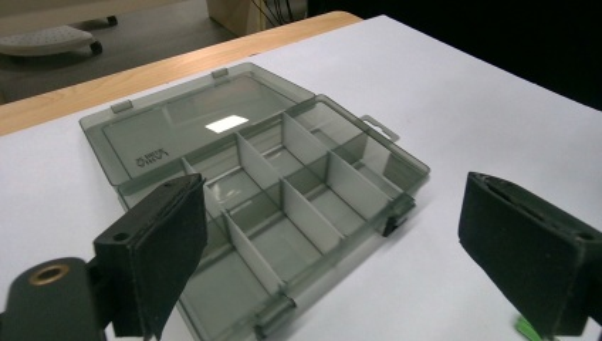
Q: the depth at the white table at (460, 93) (meters)? Digits only.
A: 0.392
Q: Which of the point at (51, 47) and the smoky compartment box at (284, 206) is at the front, depth-wise?
A: smoky compartment box at (284, 206)
Q: Find the real distance, not the image one, between the white table at (460, 93) and the smoky compartment box at (284, 206). Answer in meters. Digits only.
A: 0.291
